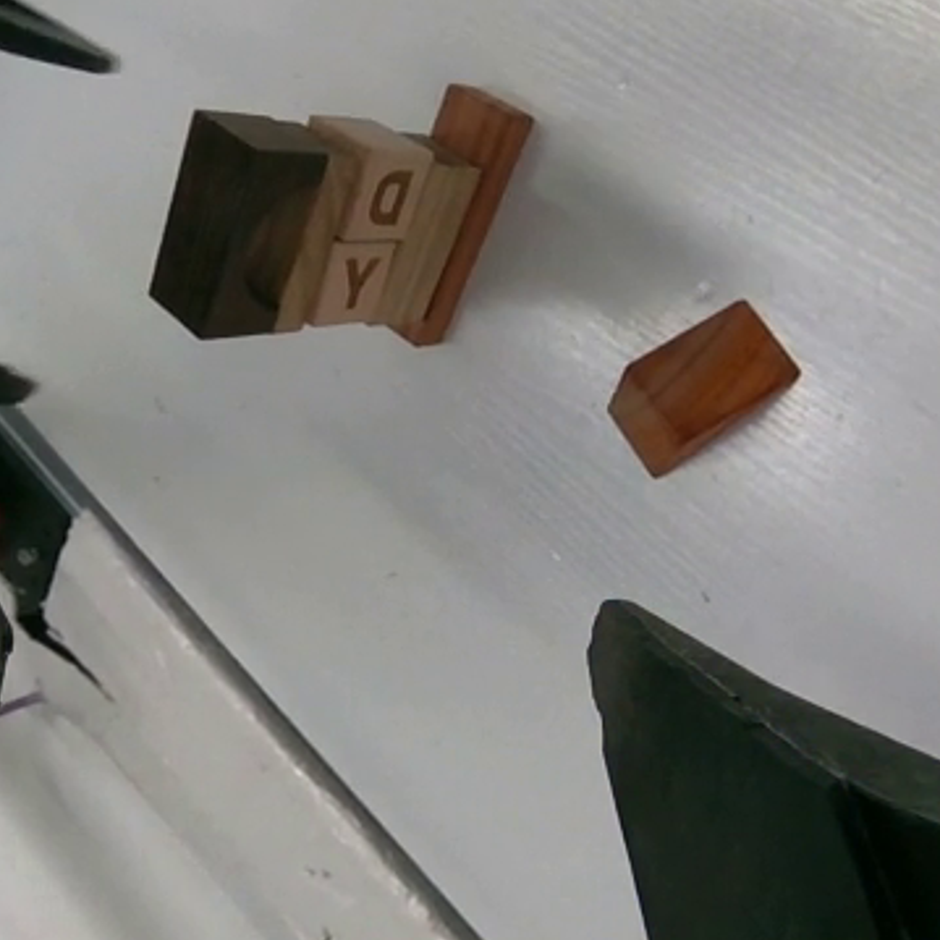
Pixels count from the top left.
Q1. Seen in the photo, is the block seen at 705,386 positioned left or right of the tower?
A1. right

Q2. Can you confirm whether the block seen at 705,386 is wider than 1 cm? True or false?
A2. True.

